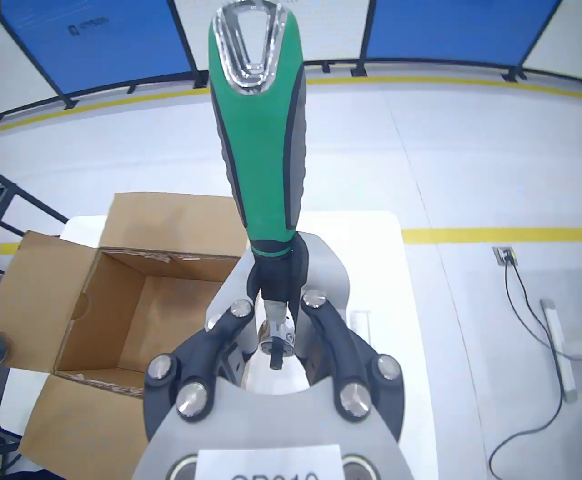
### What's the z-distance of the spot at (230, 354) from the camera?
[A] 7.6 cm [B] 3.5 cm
[A] 7.6 cm

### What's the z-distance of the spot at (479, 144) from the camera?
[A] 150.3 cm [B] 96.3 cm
[A] 150.3 cm

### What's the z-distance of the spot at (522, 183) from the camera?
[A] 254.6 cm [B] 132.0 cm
[B] 132.0 cm

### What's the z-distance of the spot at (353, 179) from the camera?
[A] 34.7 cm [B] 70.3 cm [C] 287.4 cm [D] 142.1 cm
[D] 142.1 cm

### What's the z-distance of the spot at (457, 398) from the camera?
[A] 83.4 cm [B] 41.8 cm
[A] 83.4 cm

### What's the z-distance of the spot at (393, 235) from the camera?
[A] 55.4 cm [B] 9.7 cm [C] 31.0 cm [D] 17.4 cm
[A] 55.4 cm

